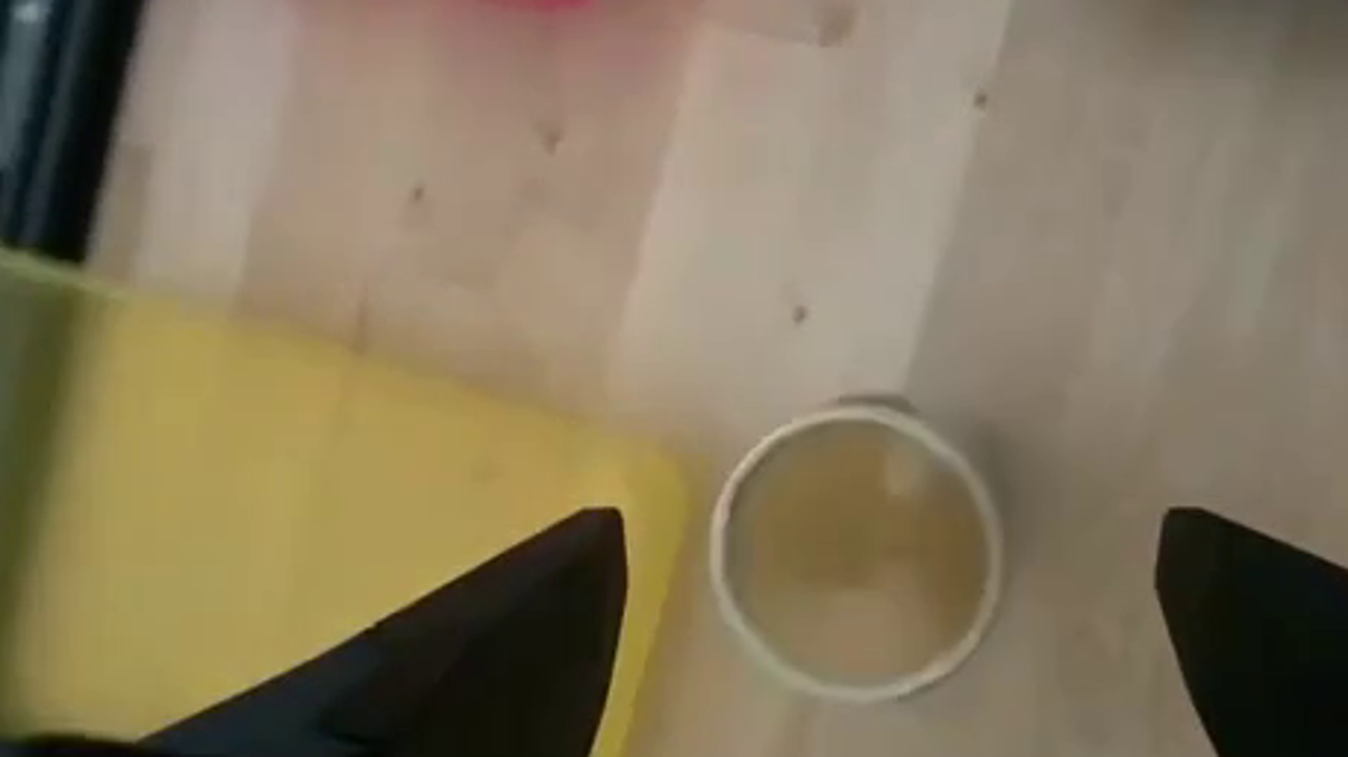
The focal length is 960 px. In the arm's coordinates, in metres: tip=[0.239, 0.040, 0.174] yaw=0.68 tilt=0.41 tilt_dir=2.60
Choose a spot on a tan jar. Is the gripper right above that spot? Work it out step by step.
Tan jar: at (855, 558)
Going straight down, the gripper lands at: (912, 512)
Error right in the picture ≈ -0.011 m
Error up in the picture ≈ -0.009 m
Picture right, in the arm's axes = (cos(yaw), sin(yaw)) = (cos(0.68), sin(0.68)) = (0.778, 0.629)
Picture up, in the arm's axes = (-sin(yaw), cos(yaw)) = (-0.629, 0.778)
Move = error right × picture right + error up × picture up = -0.011 × (0.778, 0.629) + (-0.009) × (-0.629, 0.778) = (-0.003, -0.014) m
Target = tip + move = (0.239, 0.040) + (-0.003, -0.014) = (0.236, 0.026) m
Distance to move = √((-0.003)² + (-0.014)²) = 0.014 m
Lined up (within 0.02 m)? 0.014 < 0.02, so yes
